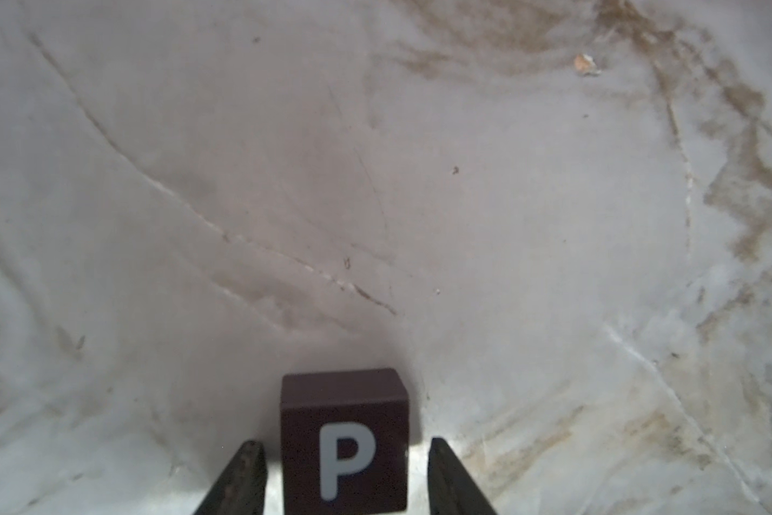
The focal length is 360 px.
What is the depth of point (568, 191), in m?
0.095
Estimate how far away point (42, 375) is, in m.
0.085
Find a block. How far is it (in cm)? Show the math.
Position in the image: (344, 411)
Edges: (281, 449), (408, 442)
Apparent size = √((408 − 281)² + (449 − 442)²) = 127 px
Physical size ≈ 2.8 cm
Distance from the camera = focal length × physical size / apparent size = 360 × 2.8 / 127 = 7.9 cm
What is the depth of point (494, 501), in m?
0.105
